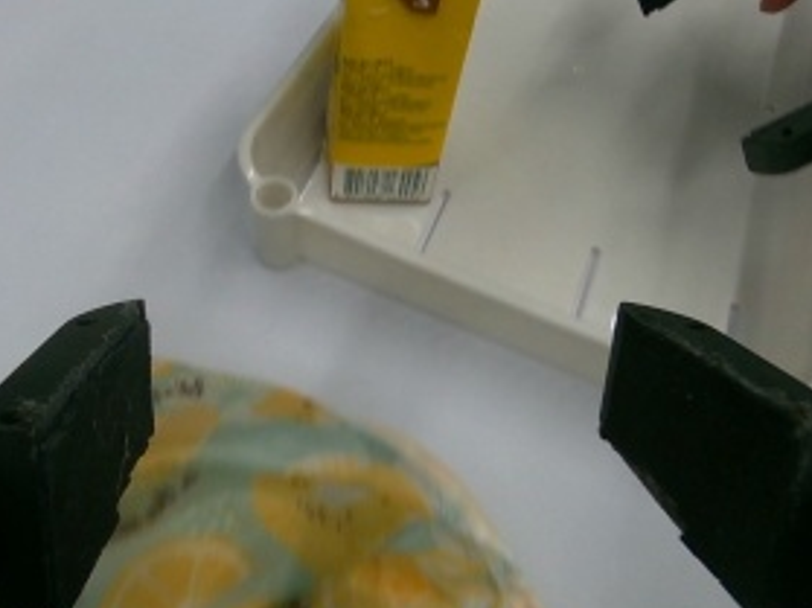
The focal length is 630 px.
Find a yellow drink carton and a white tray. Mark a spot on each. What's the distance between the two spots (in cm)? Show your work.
Yellow drink carton: pixel (406, 74), depth ≈ 20.4 cm
White tray: pixel (522, 301), depth ≈ 20.0 cm
Difference in the image plane ≈ 8.2 cm
Depth difference = 20.4 − 20.0 = 0.4 cm
Distance = √(difference in the image plane² + depth difference²) = √(8.2² + 0.4²) = 8.2 cm
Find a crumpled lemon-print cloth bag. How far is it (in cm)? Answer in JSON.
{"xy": [289, 533], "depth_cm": 14.8}
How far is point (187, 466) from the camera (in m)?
0.140
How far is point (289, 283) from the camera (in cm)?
24.2
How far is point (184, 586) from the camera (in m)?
0.132
